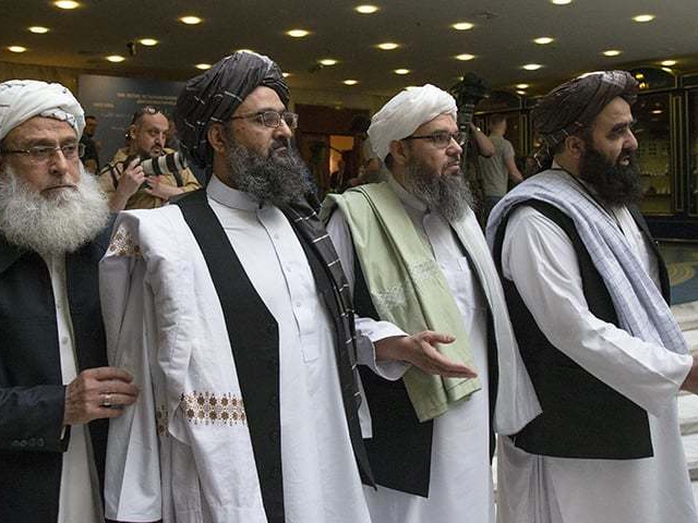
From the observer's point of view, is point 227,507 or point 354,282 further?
point 354,282

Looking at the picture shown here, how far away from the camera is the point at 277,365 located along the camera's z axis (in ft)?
5.52

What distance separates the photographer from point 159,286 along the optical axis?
1.55m

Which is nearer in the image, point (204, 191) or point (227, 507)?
point (227, 507)

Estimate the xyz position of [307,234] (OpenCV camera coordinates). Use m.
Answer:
(-0.09, -0.06, 1.89)

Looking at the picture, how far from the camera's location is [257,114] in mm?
1836

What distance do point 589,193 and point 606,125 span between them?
0.19 m

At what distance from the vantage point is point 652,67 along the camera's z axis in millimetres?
13053

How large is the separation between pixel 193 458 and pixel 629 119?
155 centimetres

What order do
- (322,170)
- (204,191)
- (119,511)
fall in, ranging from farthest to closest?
(322,170), (204,191), (119,511)

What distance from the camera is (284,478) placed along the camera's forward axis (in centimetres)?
170

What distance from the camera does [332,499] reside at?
1.79 m

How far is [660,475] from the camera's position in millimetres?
2309

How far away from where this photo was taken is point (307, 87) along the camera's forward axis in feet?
48.5

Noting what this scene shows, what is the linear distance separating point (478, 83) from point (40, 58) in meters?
9.28

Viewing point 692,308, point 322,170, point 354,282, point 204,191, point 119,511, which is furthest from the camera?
point 322,170

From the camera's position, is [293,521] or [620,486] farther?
[620,486]

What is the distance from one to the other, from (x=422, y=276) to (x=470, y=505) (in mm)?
602

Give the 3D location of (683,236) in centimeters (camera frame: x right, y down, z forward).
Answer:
(544, -40, 1392)

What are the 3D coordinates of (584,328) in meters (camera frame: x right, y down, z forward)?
(0.57, 0.16, 2.09)

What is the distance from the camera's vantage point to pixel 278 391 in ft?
5.53

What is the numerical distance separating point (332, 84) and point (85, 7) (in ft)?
20.5

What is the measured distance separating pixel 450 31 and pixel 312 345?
910 cm
